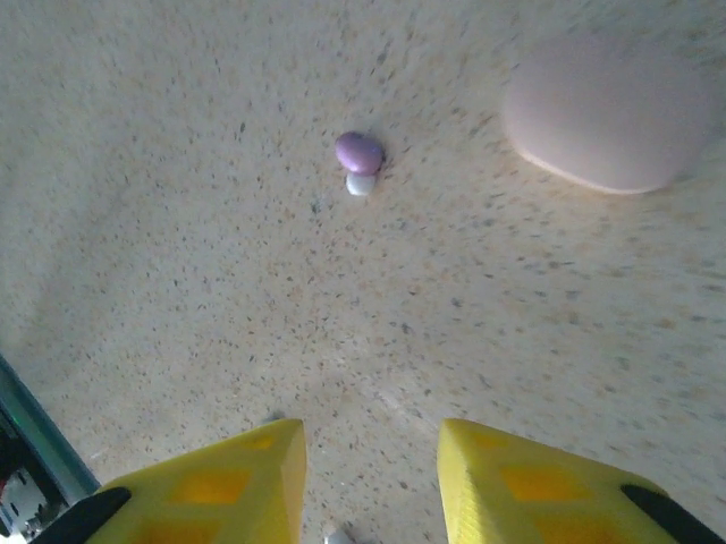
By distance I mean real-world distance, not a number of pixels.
how far is it the spot at pixel <553, 269> to the spot at pixel <562, 371>

It comes to 3.9 cm.

Give me the range from the camera to the purple earbud located at <359, 151>.

Roughly 18.7 cm.

How far from the camera would you say the table located at <170, 249> is?

Its depth is about 27.4 cm.

Give me the range from the camera to the spot at pixel <562, 371>.

Estimated at 16.6 cm.

